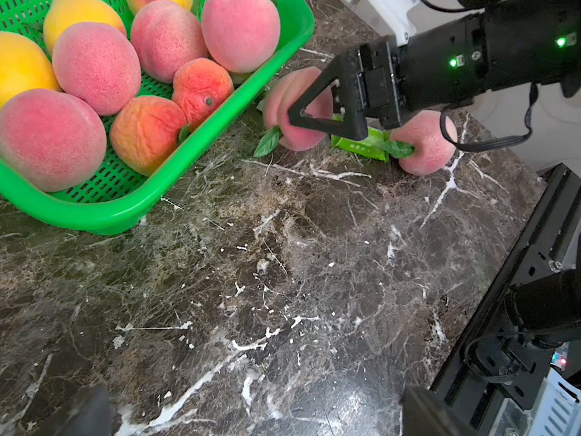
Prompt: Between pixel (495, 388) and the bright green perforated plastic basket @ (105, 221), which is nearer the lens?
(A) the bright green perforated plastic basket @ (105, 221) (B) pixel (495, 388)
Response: (A)

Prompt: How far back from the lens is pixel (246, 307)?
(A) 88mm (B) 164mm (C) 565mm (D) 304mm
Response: (D)

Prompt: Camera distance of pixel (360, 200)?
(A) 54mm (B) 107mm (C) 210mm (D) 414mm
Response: (D)

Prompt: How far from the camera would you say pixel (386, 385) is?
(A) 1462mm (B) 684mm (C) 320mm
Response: (C)

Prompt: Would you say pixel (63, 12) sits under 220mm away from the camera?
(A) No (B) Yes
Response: (A)

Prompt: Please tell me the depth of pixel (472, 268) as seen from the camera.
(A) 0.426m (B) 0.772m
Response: (A)

